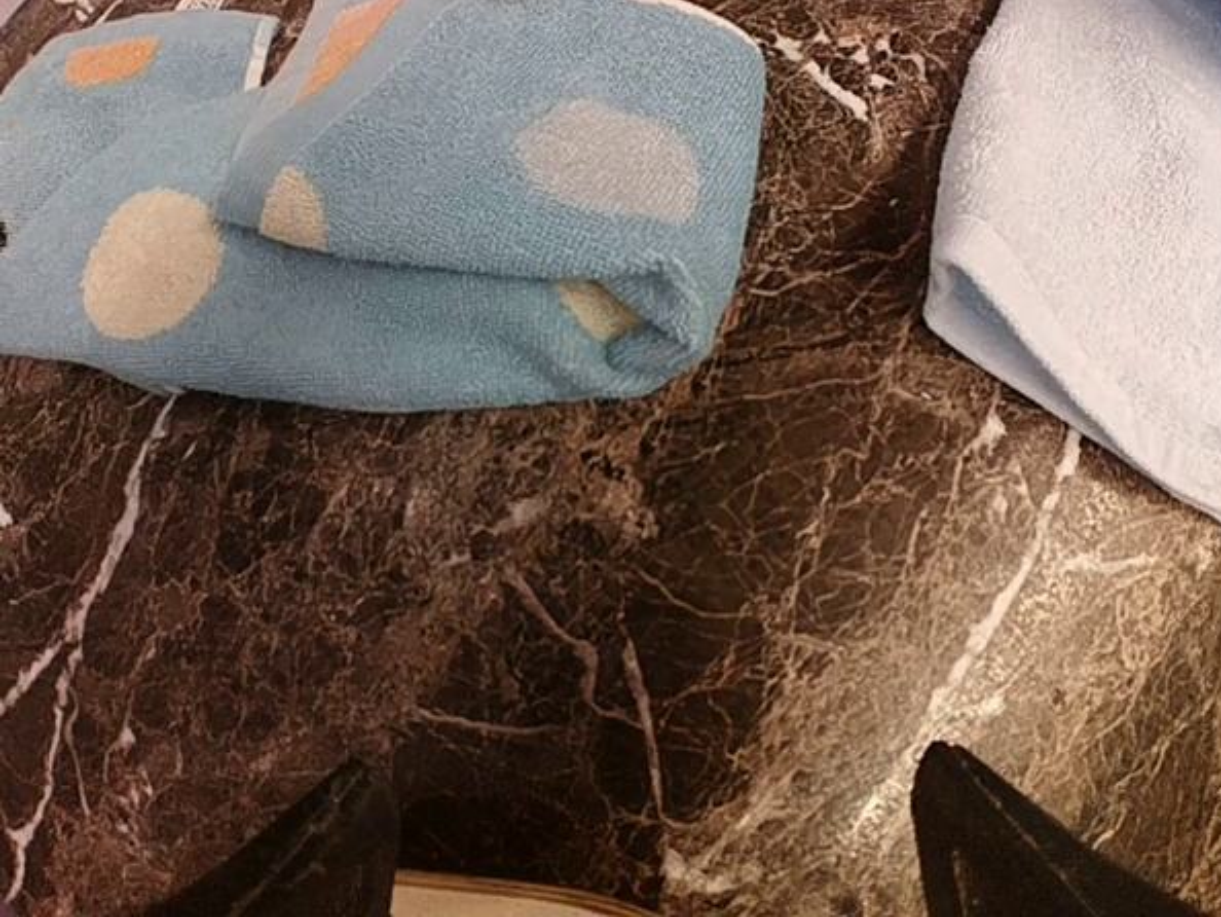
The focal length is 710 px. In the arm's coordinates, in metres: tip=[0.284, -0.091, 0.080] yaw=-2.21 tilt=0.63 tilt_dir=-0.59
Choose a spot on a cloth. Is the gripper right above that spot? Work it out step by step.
Cloth: at (477, 202)
Where the gripper would land: (664, 711)
Gap right in the image ~ -0.039 m
Gap up in the image ~ 0.112 m
Image right, in the arm's axes = (cos(yaw), sin(yaw)) = (cos(-2.21), sin(-2.21)) = (-0.597, -0.803)
Image up, in the arm's axes = (-sin(yaw), cos(yaw)) = (0.803, -0.597)
Move = gap right * image right + gap up * image up = -0.039 * (-0.597, -0.803) + 0.112 * (0.803, -0.597) = (0.113, -0.036) m
Target = tip + move = (0.284, -0.091) + (0.113, -0.036) = (0.397, -0.127) m
Length of the move = sqrt(0.113**2 + (-0.036)**2) = 0.119 m
Lined up (within 0.02 m)? 0.119 >= 0.02, so no
